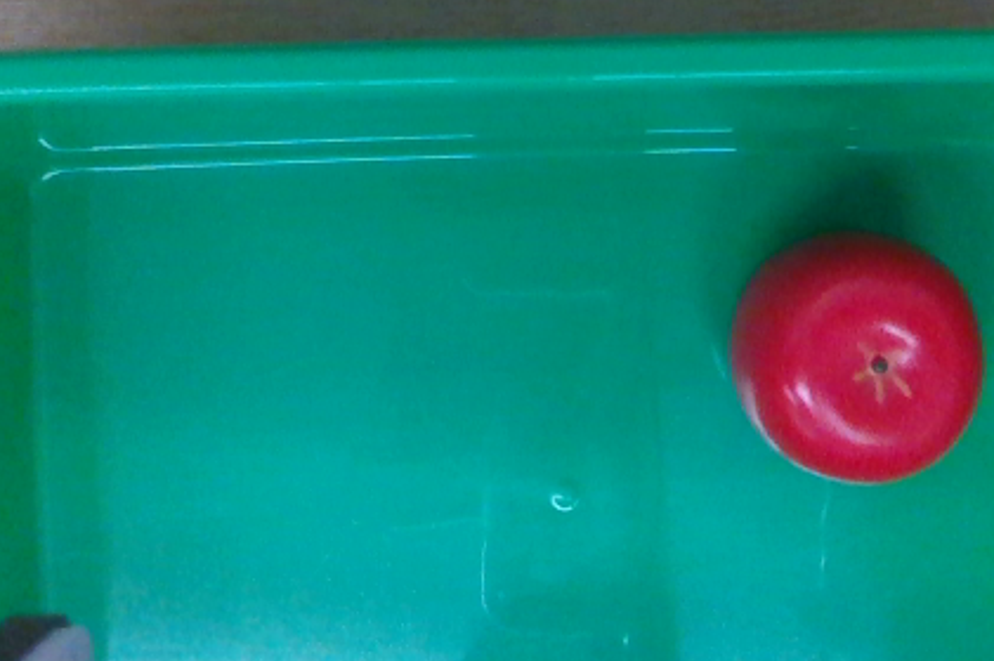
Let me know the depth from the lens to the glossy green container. 47.9 cm
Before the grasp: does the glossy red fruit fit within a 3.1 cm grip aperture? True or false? False
